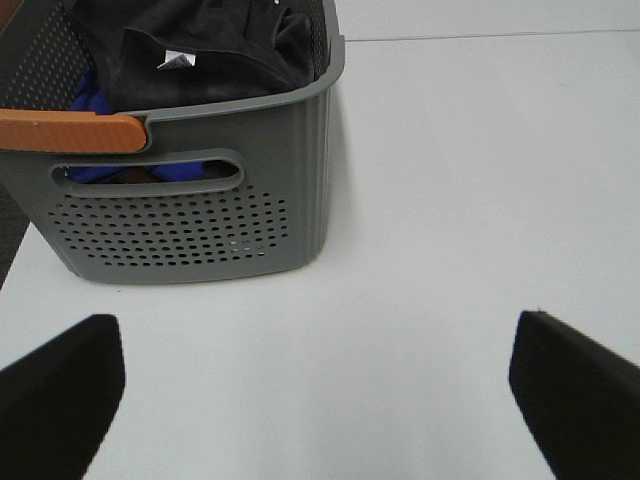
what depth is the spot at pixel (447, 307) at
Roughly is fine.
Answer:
About 41 cm.
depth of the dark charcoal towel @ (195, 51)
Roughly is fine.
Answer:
About 44 cm.
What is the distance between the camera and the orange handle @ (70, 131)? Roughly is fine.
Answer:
About 28 cm.
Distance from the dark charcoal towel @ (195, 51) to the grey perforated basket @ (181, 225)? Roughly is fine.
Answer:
About 17 cm.
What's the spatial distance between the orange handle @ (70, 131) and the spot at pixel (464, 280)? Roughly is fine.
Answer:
About 32 cm.
